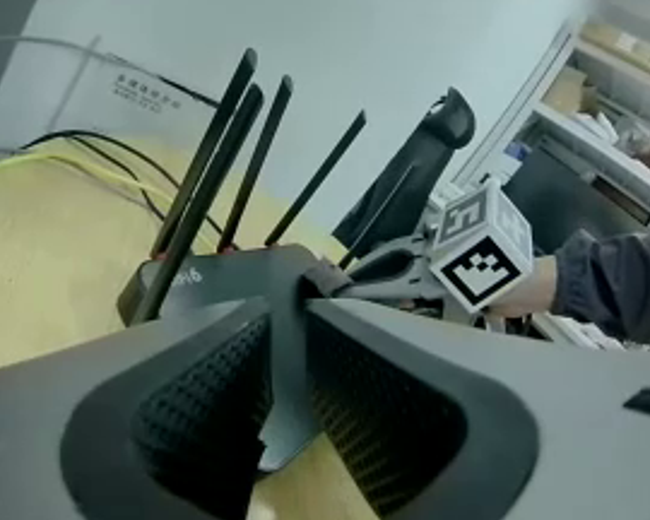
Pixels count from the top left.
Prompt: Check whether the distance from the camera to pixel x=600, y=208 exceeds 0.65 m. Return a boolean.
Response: True

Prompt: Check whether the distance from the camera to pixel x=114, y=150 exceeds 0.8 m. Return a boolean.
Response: False

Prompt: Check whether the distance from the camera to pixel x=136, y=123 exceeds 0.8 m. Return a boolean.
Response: False

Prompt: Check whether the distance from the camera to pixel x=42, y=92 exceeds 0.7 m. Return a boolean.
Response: False

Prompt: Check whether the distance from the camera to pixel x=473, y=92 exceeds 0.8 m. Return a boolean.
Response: True

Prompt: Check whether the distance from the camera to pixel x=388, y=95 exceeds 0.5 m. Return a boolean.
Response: True

